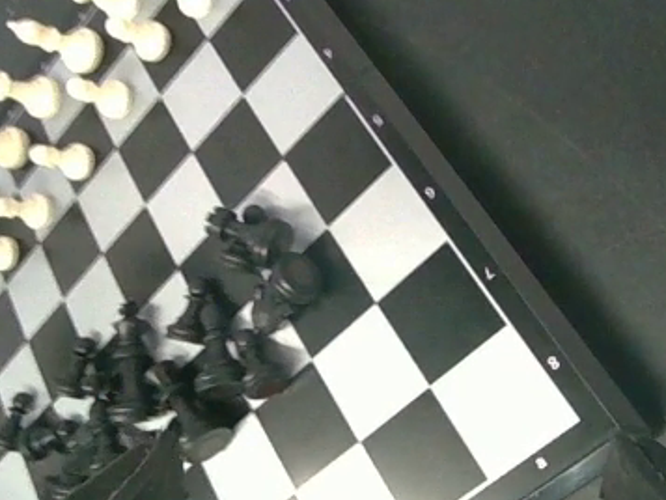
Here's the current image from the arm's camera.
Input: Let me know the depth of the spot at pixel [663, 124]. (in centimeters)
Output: about 20.0 cm
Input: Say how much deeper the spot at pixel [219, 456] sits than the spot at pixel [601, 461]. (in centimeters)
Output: about 7.5 cm
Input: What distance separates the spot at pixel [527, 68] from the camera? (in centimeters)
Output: about 22.4 cm
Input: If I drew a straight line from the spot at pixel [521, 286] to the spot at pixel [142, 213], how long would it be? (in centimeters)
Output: about 16.1 cm
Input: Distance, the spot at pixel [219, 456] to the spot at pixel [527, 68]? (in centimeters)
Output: about 17.1 cm
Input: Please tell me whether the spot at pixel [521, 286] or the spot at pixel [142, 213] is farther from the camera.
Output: the spot at pixel [142, 213]
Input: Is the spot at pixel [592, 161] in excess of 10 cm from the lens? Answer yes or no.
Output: yes
